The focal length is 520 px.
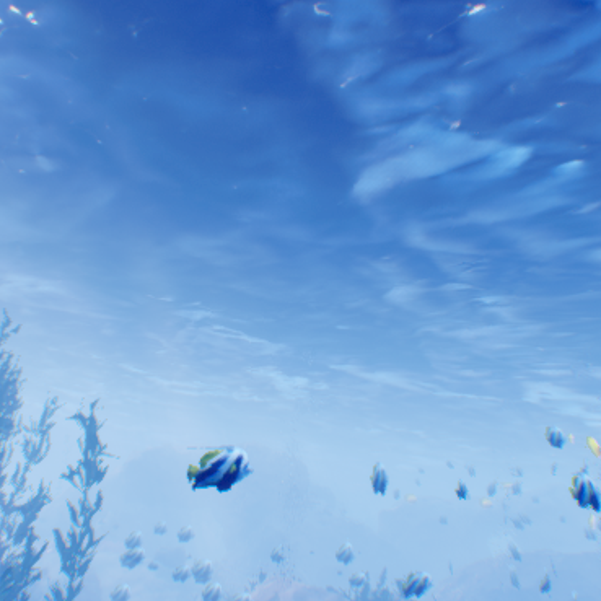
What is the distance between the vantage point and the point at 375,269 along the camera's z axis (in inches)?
634

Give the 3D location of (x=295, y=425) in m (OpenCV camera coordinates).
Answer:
(-0.61, 11.17, 47.07)

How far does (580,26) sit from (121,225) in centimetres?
1208

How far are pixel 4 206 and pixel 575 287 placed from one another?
17.0 m

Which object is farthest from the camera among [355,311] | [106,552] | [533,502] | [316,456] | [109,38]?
[316,456]

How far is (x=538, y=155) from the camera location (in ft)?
34.8

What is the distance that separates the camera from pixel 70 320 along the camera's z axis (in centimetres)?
2481

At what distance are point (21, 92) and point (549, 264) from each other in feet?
44.8

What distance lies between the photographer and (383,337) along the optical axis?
21957 mm

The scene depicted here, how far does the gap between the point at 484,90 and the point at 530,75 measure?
715 millimetres

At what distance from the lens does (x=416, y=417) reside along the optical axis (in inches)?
1448

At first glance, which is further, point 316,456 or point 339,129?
point 316,456

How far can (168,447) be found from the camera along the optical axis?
131 feet

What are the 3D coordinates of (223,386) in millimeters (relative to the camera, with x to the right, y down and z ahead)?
(-5284, 5801, 35087)

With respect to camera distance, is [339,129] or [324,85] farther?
[339,129]

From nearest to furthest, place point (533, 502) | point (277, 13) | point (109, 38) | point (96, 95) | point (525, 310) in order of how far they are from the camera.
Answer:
point (277, 13)
point (109, 38)
point (96, 95)
point (525, 310)
point (533, 502)

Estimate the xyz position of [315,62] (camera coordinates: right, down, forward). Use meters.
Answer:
(0.22, -4.10, 8.89)

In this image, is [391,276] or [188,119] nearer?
[188,119]

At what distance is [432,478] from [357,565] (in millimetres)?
43525

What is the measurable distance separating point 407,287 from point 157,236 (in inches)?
319

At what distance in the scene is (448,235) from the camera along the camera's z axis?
1379 centimetres

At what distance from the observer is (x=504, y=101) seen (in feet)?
30.7

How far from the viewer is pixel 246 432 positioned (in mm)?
55605
